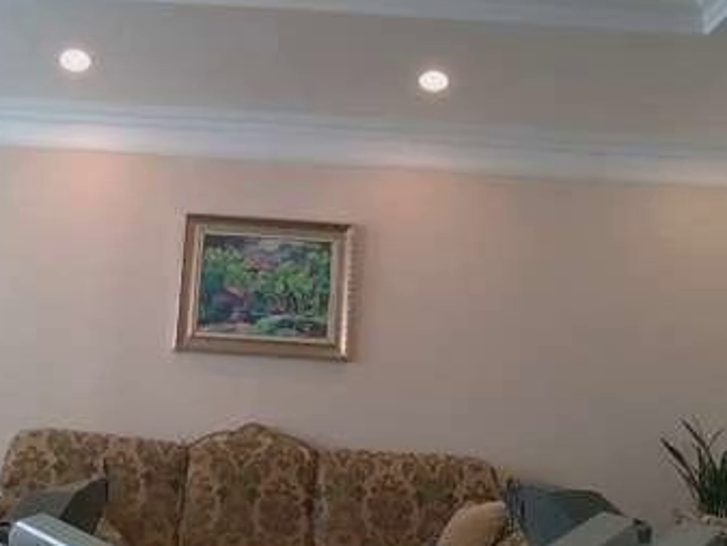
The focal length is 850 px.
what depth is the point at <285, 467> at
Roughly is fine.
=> It's about 337 cm away.
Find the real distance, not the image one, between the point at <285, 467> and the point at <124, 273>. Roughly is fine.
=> I get 117 cm.
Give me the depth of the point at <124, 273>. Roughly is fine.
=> It's roughly 375 cm from the lens.
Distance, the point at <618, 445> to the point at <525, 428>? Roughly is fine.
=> About 42 cm apart.
